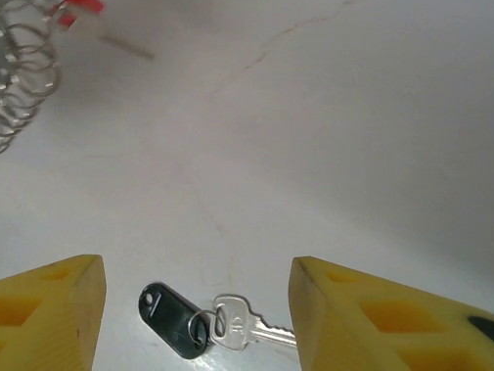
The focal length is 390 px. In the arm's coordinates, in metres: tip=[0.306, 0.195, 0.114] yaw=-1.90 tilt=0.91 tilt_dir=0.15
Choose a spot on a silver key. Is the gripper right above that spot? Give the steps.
Silver key: at (249, 326)
Where the gripper would land: (308, 268)
Gap right in the picture ≈ -0.030 m
Gap up in the picture ≈ -0.027 m
Picture right, in the arm's axes = (cos(yaw), sin(yaw)) = (cos(-1.90), sin(-1.90)) = (-0.323, -0.946)
Picture up, in the arm's axes = (-sin(yaw), cos(yaw)) = (0.946, -0.323)
Move = gap right * picture right + gap up * picture up = -0.030 * (-0.323, -0.946) + (-0.027) * (0.946, -0.323) = (-0.016, 0.037) m
Goal = tip + move = (0.306, 0.195) + (-0.016, 0.037) = (0.290, 0.232) m
Distance to move = sqrt((-0.016)^2 + 0.037^2) = 0.040 m
Lined up (within 0.02 m)? 0.040 >= 0.02, so no
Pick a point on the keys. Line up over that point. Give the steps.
Keys: at (207, 327)
Where the gripper would land: (308, 268)
Gap right in the picture ≈ -0.053 m
Gap up in the picture ≈ -0.030 m
Picture right, in the arm's axes = (cos(yaw), sin(yaw)) = (cos(-1.90), sin(-1.90)) = (-0.323, -0.946)
Picture up, in the arm's axes = (-sin(yaw), cos(yaw)) = (0.946, -0.323)
Move = gap right * picture right + gap up * picture up = -0.053 * (-0.323, -0.946) + (-0.030) * (0.946, -0.323) = (-0.011, 0.060) m
Goal = tip + move = (0.306, 0.195) + (-0.011, 0.060) = (0.295, 0.255) m
Distance to move = sqrt((-0.011)^2 + 0.060^2) = 0.061 m
Already lined up (within 0.02 m)? 0.061 >= 0.02, so no
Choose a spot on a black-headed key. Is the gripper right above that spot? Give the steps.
Black-headed key: at (169, 320)
Where the gripper would land: (308, 268)
Gap right in the picture ≈ -0.075 m
Gap up in the picture ≈ -0.028 m
Picture right, in the arm's axes = (cos(yaw), sin(yaw)) = (cos(-1.90), sin(-1.90)) = (-0.323, -0.946)
Picture up, in the arm's axes = (-sin(yaw), cos(yaw)) = (0.946, -0.323)
Move = gap right * picture right + gap up * picture up = -0.075 * (-0.323, -0.946) + (-0.028) * (0.946, -0.323) = (-0.002, 0.080) m
Goal = tip + move = (0.306, 0.195) + (-0.002, 0.080) = (0.304, 0.275) m
Distance to move = sqrt((-0.002)^2 + 0.080^2) = 0.080 m
Lined up (within 0.02 m)? 0.080 >= 0.02, so no
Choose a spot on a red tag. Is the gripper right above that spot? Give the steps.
Red tag: at (79, 1)
Where the gripper would land: (308, 268)
Gap right in the picture ≈ -0.175 m
Gap up in the picture ≈ 0.211 m
Picture right, in the arm's axes = (cos(yaw), sin(yaw)) = (cos(-1.90), sin(-1.90)) = (-0.323, -0.946)
Picture up, in the arm's axes = (-sin(yaw), cos(yaw)) = (0.946, -0.323)
Move = gap right * picture right + gap up * picture up = -0.175 * (-0.323, -0.946) + 0.211 * (0.946, -0.323) = (0.256, 0.097) m
Goal = tip + move = (0.306, 0.195) + (0.256, 0.097) = (0.562, 0.292) m
Distance to move = sqrt(0.256^2 + 0.097^2) = 0.274 m
Lined up (within 0.02 m)? 0.274 >= 0.02, so no
